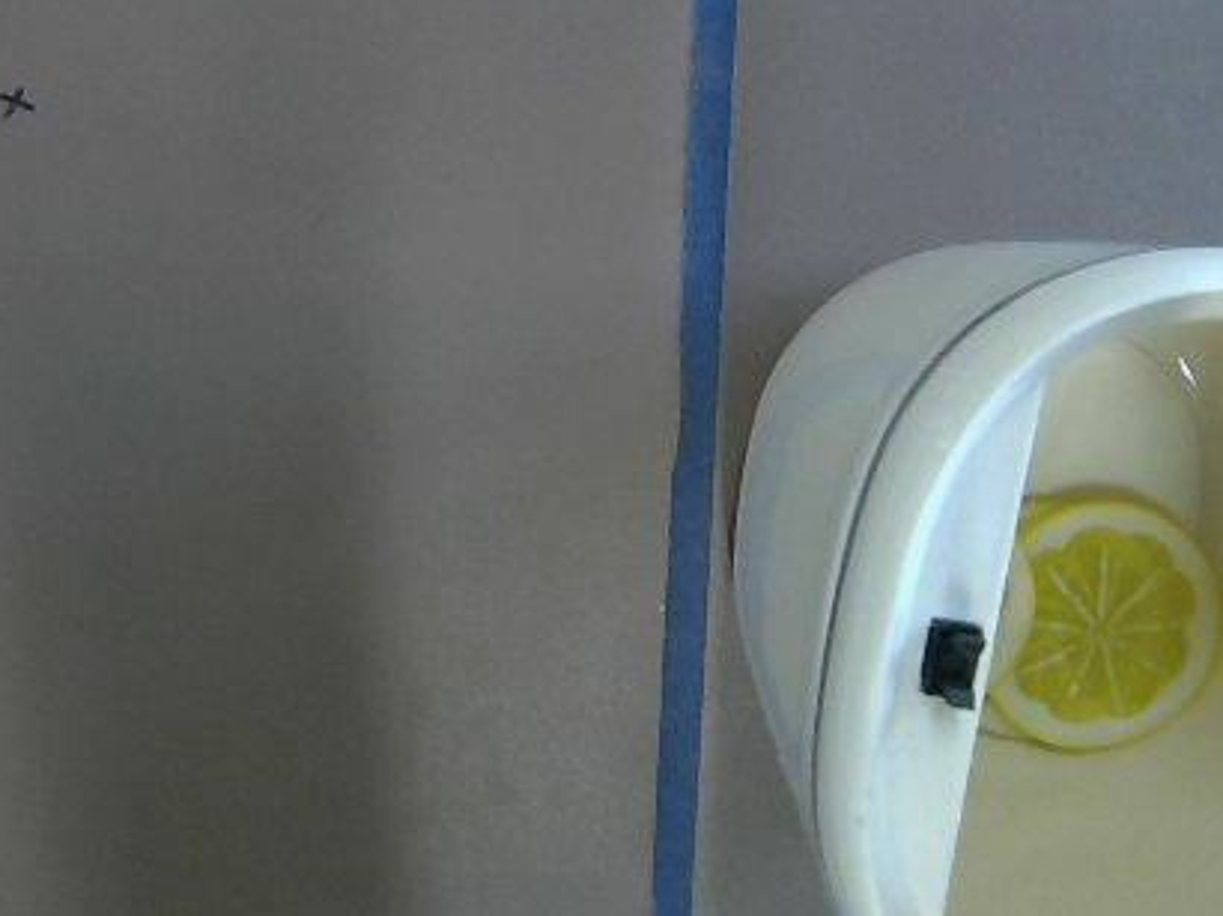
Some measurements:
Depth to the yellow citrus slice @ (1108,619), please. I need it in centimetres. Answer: approximately 32.7 cm
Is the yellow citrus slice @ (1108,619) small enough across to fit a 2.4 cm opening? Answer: no
